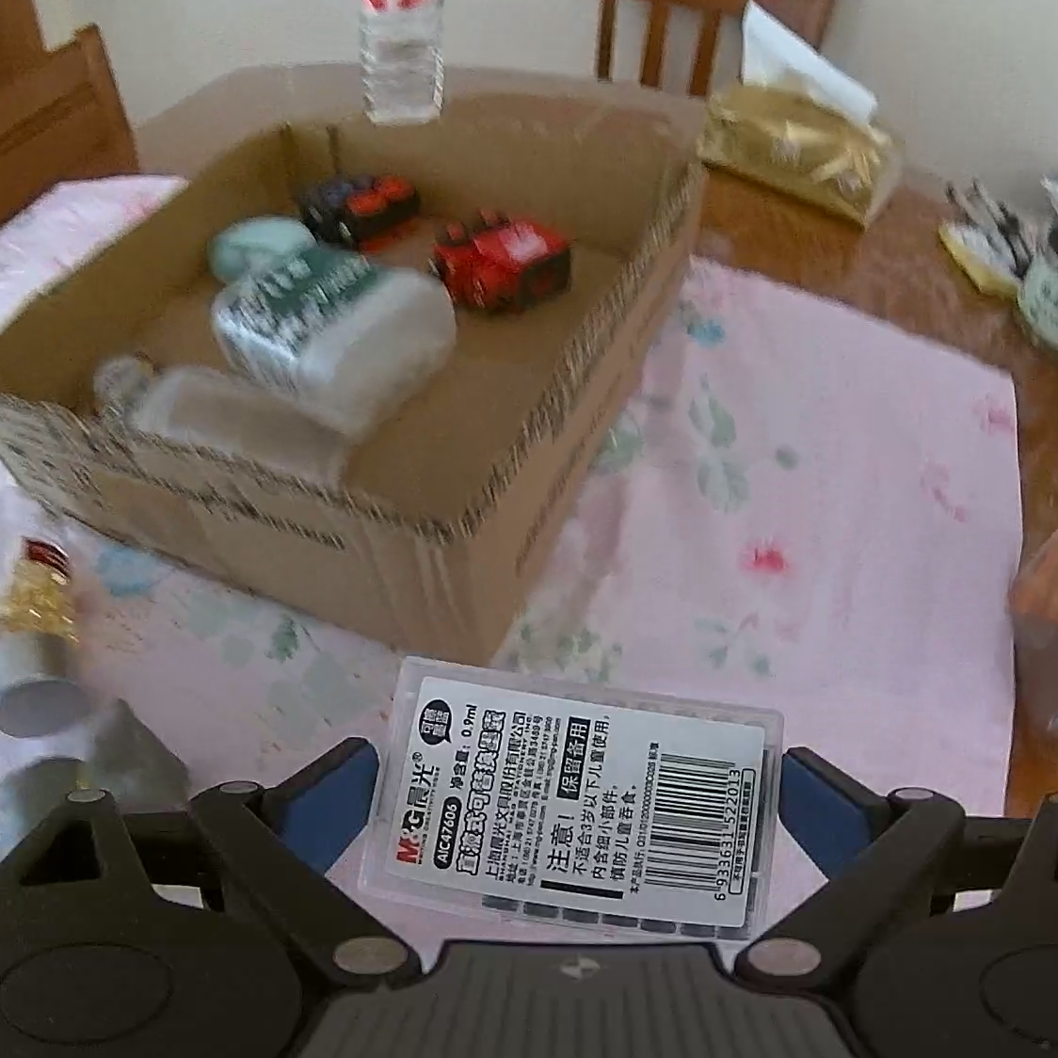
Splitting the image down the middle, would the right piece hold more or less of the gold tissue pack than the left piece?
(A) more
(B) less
(A) more
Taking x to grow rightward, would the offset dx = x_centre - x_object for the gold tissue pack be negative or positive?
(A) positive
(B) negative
(B) negative
